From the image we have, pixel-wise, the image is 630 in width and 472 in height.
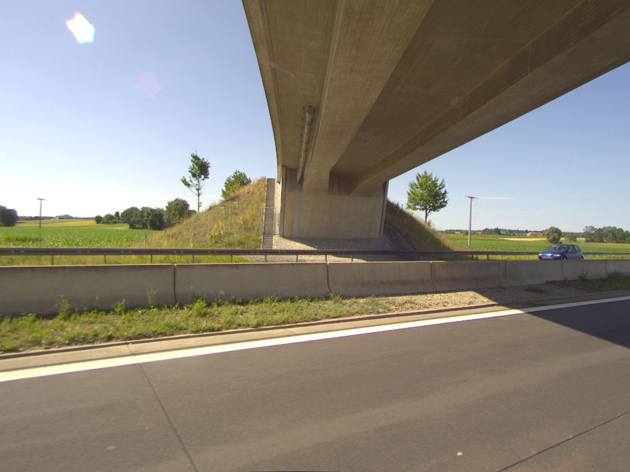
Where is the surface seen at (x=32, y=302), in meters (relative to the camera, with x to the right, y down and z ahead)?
(-4.44, 1.00, 5.87)

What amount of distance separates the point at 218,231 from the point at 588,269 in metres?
24.1

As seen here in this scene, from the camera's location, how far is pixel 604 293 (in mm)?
12426

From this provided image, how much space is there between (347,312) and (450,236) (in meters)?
38.8

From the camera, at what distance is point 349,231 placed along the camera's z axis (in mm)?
35144

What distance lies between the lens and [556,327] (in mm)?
7179

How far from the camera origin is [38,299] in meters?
5.95

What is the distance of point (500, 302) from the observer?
1021 cm

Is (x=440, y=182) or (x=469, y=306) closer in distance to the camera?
(x=469, y=306)

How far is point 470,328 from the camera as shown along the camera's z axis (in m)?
6.76

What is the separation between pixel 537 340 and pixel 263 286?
4961mm

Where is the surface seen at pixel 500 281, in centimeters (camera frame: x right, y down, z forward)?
(584, 137, 1256)

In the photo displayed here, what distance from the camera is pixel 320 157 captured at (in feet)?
71.7

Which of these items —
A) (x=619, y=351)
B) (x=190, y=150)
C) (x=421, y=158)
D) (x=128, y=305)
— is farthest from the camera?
(x=190, y=150)

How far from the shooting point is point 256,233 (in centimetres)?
3079

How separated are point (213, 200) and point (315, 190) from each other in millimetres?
11898

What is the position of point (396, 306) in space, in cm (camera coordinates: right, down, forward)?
(179, 149, 864)

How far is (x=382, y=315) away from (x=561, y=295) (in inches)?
274

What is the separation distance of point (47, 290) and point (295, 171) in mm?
21795

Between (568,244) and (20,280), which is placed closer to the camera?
(20,280)

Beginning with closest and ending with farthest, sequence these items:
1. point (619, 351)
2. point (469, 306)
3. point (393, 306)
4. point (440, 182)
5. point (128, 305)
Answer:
point (619, 351), point (128, 305), point (393, 306), point (469, 306), point (440, 182)

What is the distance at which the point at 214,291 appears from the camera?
24.5ft
